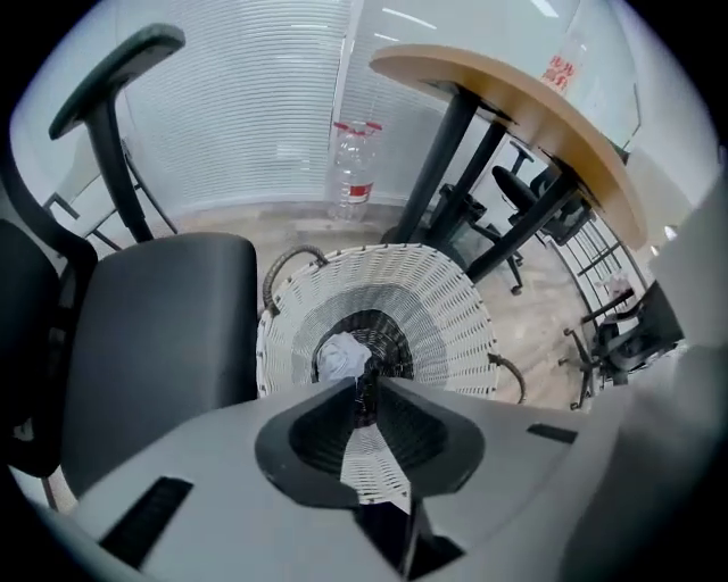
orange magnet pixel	no orange magnet in view
basket in view	yes
